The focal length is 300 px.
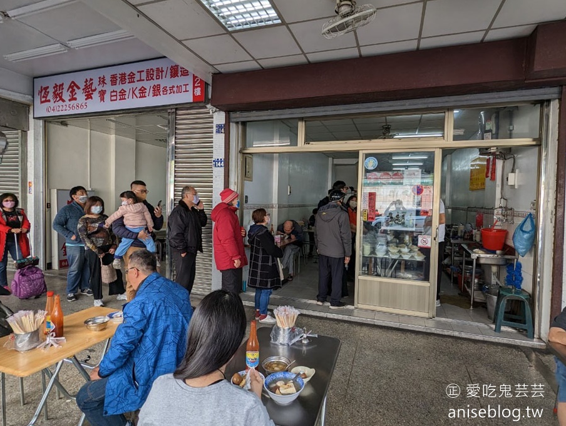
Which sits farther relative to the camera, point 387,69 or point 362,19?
point 387,69

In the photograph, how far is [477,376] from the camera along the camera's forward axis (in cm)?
264

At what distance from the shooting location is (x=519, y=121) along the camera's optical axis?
12.1 feet

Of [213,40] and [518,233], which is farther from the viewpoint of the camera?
[213,40]

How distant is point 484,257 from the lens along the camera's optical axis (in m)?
3.86

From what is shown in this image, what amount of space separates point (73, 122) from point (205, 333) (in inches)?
265

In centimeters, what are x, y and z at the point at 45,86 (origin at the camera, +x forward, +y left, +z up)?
(541, 416, 223)

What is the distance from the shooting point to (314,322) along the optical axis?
3.82 meters

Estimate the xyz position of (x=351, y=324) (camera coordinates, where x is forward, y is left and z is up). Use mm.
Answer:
(3802, -878, -1416)

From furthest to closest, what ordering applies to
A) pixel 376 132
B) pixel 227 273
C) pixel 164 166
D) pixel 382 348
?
pixel 164 166 > pixel 376 132 > pixel 227 273 > pixel 382 348

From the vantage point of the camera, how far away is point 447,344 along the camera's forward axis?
322cm

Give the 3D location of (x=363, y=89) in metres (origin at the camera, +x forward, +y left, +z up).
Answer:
(3.43, -0.94, 1.43)

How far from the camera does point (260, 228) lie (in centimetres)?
380

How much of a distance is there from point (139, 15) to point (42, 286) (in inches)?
155

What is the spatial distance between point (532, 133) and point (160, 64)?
501cm

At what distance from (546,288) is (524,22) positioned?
2.62 m

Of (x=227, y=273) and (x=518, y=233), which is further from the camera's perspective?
(x=227, y=273)

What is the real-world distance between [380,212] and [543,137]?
6.34 feet

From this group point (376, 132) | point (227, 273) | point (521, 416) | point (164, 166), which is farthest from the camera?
point (164, 166)

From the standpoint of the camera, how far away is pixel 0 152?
4.79ft

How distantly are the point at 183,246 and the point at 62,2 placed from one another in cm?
295

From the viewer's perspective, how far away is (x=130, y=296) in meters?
2.49

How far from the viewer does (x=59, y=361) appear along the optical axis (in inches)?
68.8
